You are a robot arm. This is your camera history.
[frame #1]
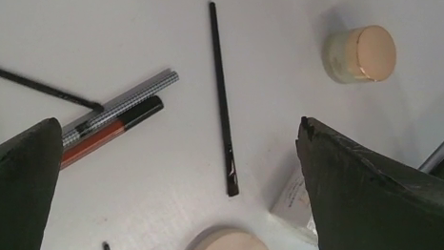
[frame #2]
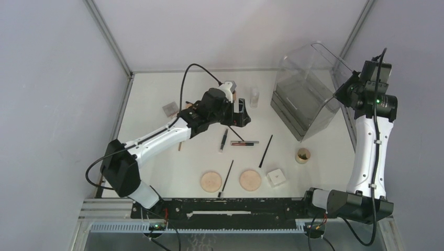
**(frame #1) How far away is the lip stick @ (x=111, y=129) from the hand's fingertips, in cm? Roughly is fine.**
18

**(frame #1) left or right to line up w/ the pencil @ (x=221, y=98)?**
right

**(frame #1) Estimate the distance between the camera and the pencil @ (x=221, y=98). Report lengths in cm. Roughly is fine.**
37

